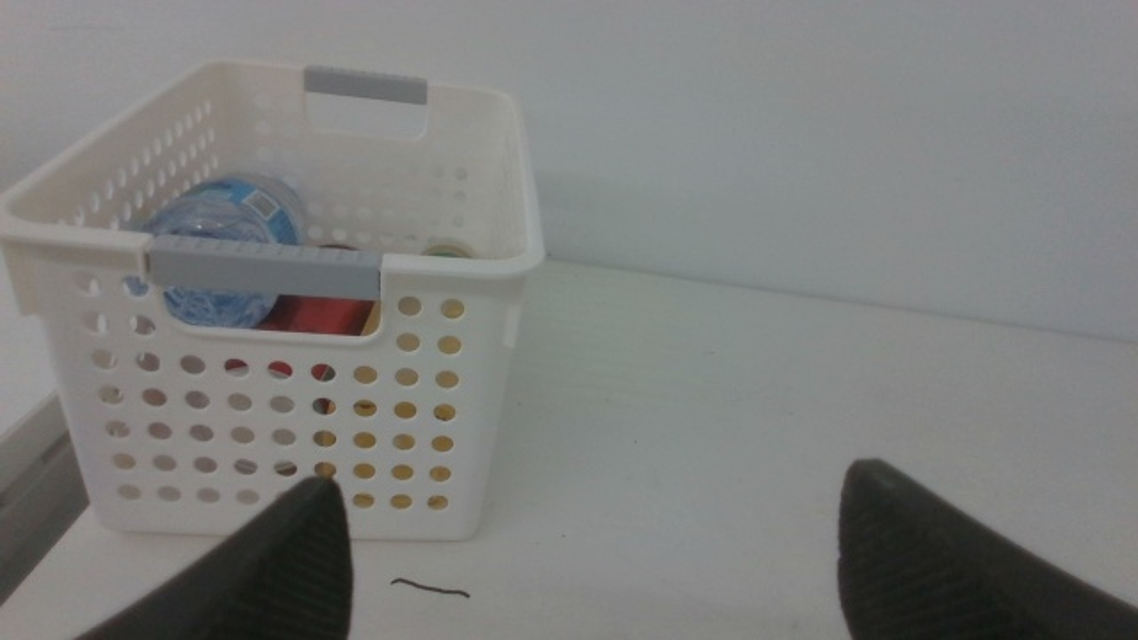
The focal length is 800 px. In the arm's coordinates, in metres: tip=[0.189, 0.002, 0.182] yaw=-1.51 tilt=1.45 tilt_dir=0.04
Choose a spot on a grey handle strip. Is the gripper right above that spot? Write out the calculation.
Grey handle strip: pixel (365, 84)
Going straight down, the gripper lands: below the picture
Offset right in the picture ≈ -0.119 m
Offset up in the picture ≈ 0.410 m
Picture right, in the arm's axes = (cos(yaw), sin(yaw)) = (cos(-1.51), sin(-1.51)) = (0.061, -0.998)
Picture up, in the arm's axes = (-sin(yaw), cos(yaw)) = (0.998, 0.061)
Move = offset right × picture right + offset up × picture up = -0.119 × (0.061, -0.998) + 0.410 × (0.998, 0.061) = (0.402, 0.144) m
New position = tip + move = (0.189, 0.002) + (0.402, 0.144) = (0.591, 0.146) m
Length of the move = √(0.402² + 0.144²) = 0.427 m
Lined up (within 0.02 m)? 0.427 ≥ 0.02, so no
